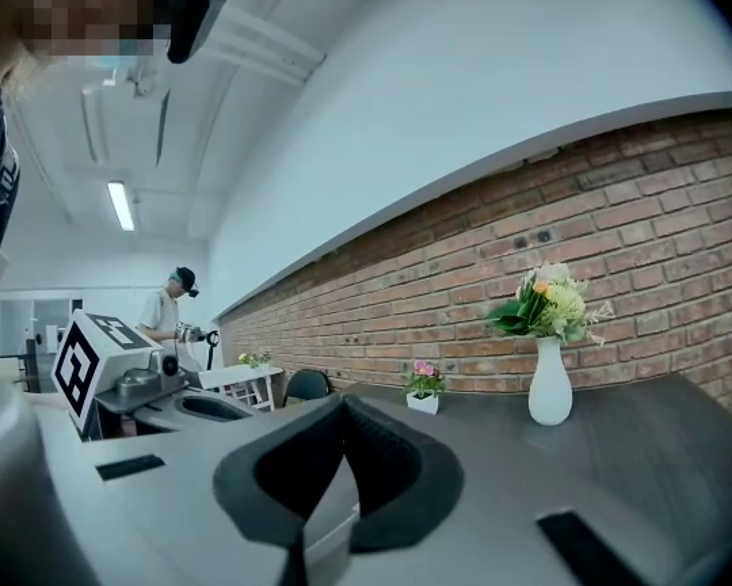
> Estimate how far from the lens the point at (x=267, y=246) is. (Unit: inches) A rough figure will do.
Estimated at 51 inches.
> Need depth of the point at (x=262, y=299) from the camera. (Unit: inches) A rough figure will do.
I'd estimate 66 inches.
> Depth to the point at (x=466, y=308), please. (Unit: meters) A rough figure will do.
It's roughly 0.63 meters from the lens.
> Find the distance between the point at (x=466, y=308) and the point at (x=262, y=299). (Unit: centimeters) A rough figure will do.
It comes to 162 centimeters.
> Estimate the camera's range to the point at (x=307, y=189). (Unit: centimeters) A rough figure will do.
That's 99 centimeters.
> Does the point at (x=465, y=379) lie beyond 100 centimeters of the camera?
no
